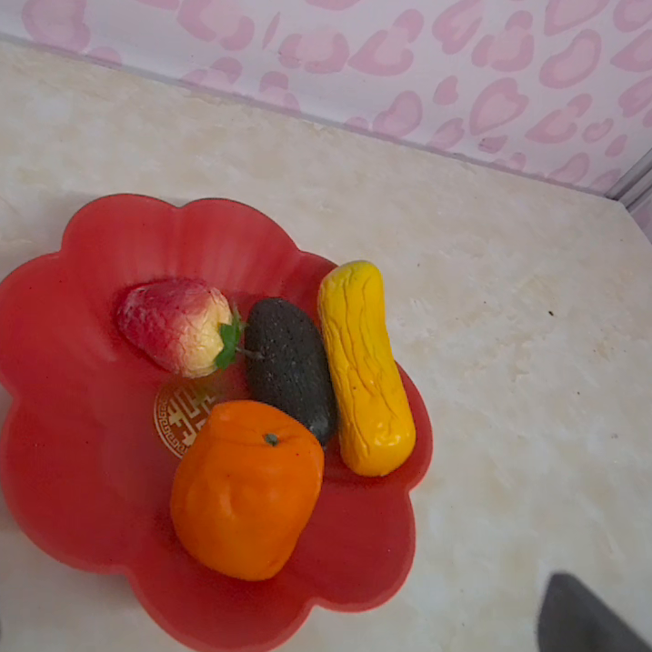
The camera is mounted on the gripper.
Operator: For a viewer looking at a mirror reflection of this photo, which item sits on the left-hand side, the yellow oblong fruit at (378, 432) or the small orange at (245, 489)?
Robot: the yellow oblong fruit
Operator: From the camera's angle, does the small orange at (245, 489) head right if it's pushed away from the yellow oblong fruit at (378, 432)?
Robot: no
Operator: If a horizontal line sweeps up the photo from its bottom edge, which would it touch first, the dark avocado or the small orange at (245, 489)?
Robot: the small orange
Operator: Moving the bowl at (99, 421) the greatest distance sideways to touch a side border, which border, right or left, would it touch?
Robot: right
